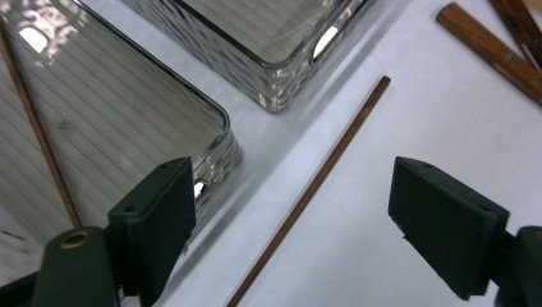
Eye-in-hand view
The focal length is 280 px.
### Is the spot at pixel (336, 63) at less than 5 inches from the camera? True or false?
False

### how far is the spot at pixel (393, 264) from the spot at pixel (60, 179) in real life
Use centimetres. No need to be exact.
25

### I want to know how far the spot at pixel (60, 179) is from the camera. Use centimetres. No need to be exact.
21

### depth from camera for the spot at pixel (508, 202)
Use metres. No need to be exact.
0.20

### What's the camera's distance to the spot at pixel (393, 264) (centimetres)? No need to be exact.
19

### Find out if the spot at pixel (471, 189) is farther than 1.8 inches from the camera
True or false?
True

